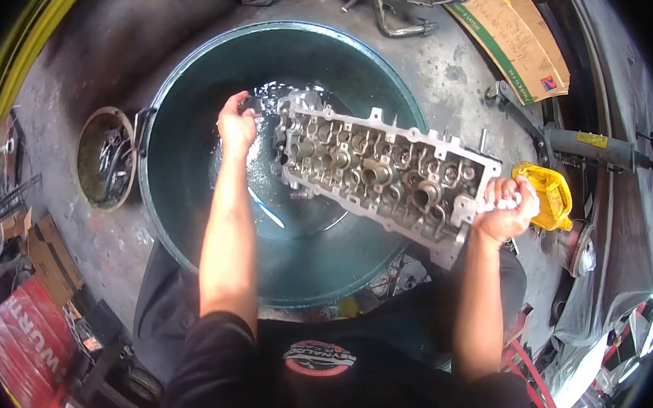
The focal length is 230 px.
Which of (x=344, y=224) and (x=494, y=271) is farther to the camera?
(x=344, y=224)

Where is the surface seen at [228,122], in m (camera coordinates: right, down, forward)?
(-0.167, -0.141, 0.359)

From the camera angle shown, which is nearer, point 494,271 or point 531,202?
point 531,202

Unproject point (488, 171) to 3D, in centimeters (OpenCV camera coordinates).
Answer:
(21.9, -4.6, 25.9)

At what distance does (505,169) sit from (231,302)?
3.386 ft

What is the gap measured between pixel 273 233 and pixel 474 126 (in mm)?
786

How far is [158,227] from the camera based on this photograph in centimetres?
38.1

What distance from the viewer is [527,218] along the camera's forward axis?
220mm

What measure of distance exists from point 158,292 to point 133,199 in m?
0.531

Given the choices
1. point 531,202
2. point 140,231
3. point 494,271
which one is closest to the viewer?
point 531,202

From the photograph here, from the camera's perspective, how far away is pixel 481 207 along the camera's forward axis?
292mm

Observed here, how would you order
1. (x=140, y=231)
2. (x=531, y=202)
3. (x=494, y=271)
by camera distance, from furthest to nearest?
(x=140, y=231)
(x=494, y=271)
(x=531, y=202)

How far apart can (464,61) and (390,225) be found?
2.403ft

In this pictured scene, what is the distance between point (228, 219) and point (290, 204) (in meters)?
0.329

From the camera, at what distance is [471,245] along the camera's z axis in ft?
0.972

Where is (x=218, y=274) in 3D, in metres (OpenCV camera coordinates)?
(-0.151, 0.097, 0.293)

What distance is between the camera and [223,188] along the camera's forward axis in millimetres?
344

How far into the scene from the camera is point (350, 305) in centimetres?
69.4

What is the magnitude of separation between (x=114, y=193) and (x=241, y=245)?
0.587 metres

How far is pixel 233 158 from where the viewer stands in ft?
1.163

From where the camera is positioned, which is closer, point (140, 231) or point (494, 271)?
point (494, 271)

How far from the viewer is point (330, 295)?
0.469m

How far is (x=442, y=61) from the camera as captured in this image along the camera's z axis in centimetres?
62.2
